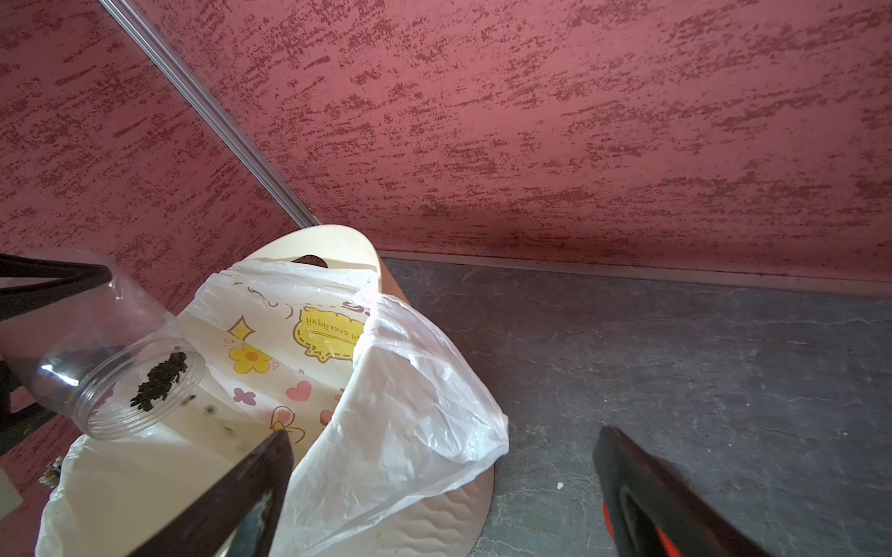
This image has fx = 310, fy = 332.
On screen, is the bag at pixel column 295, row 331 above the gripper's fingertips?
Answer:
Yes.
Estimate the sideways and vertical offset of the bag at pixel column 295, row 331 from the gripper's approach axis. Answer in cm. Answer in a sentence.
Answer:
The in-plane displacement from the gripper axis to the bag at pixel column 295, row 331 amounts to 16.2 centimeters to the left and 11.9 centimeters down.
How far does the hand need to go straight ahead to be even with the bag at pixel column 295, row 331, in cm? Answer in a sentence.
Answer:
Depth-wise, along the approach, the bag lies in front of the fingers by 21.6 centimeters.
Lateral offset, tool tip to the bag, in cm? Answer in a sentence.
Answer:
To be in line with the bag, the fingertips should slide 16.2 centimeters to the left.
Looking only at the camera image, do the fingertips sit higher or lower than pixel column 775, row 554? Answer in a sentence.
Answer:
In the camera image, the fingertips appear higher than pixel column 775, row 554.
